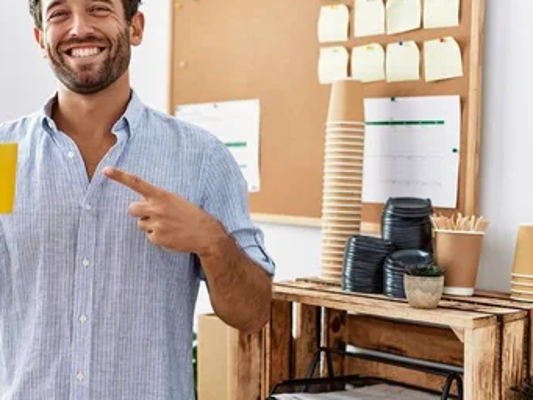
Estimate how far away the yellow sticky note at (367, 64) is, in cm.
189.0
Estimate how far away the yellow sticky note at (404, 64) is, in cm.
182.2
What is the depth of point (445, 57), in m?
1.75
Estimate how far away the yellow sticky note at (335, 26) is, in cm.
196.4
